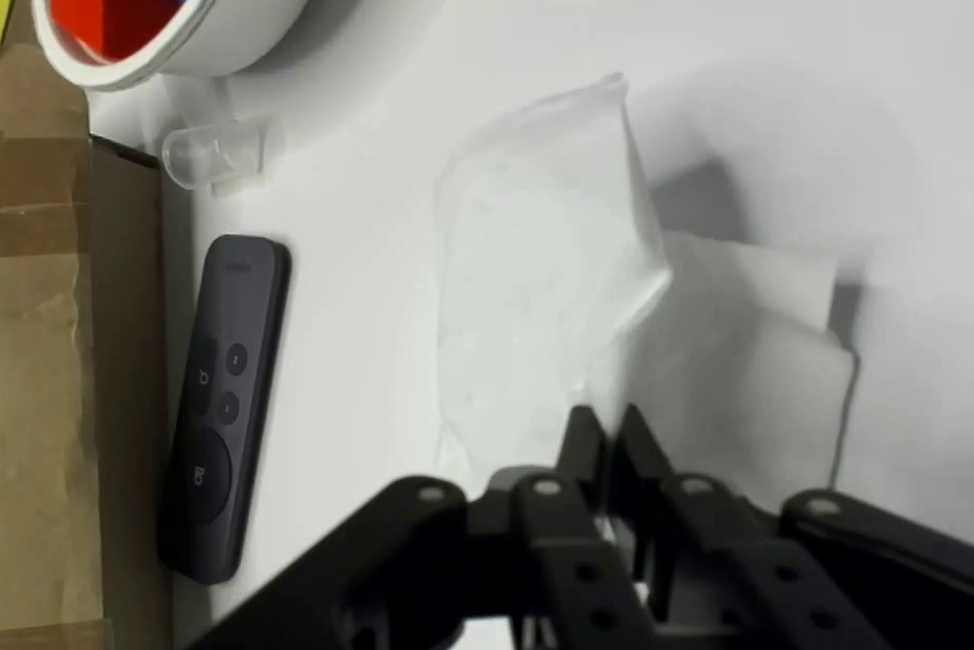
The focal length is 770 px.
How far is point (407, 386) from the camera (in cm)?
26.0
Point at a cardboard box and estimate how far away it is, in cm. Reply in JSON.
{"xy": [52, 619], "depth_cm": 27.2}
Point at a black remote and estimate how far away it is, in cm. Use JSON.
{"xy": [248, 264], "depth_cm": 30.5}
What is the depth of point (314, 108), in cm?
30.2
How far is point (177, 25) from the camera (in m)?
0.256
